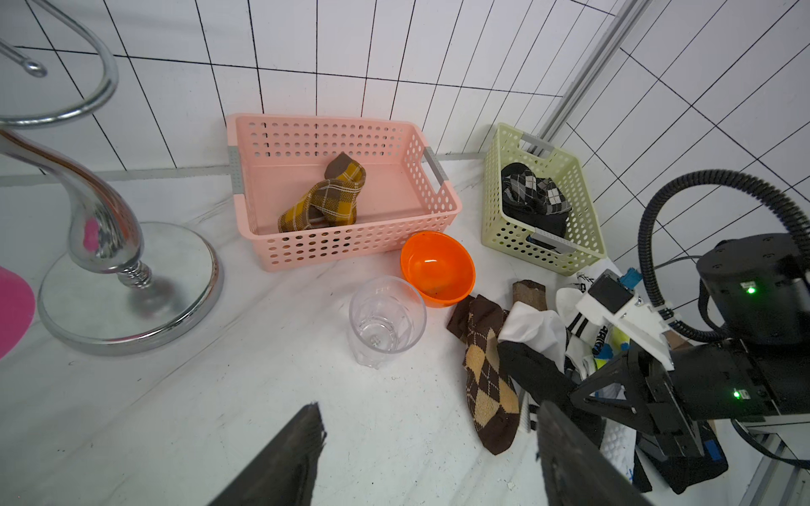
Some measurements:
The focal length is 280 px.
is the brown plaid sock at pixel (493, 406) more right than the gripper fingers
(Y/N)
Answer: Y.
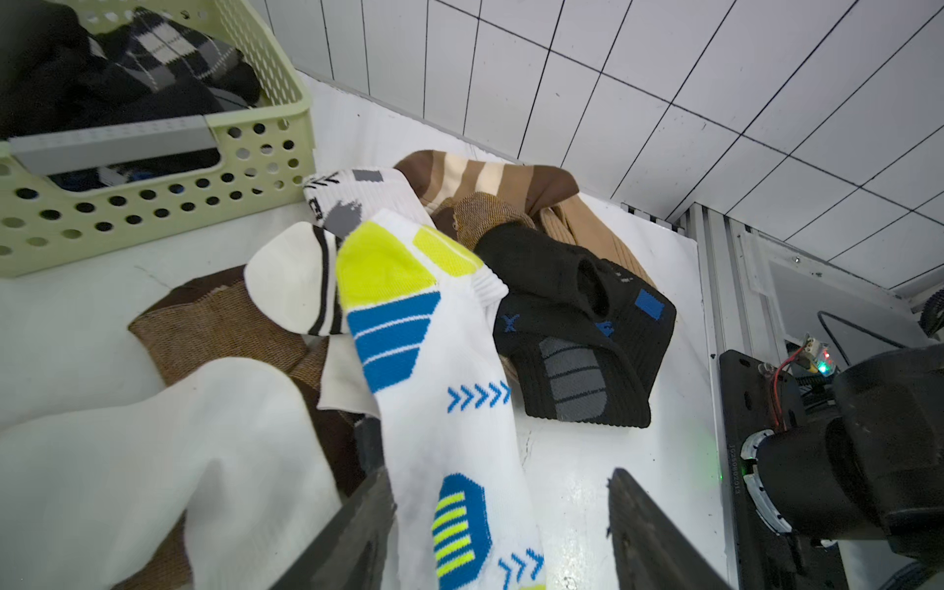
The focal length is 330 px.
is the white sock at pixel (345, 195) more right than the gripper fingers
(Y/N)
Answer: N.
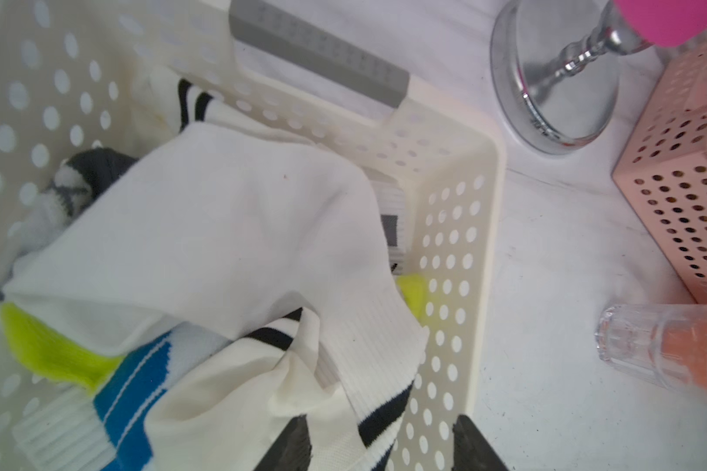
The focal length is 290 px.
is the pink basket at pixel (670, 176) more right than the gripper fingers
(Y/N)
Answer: Y.
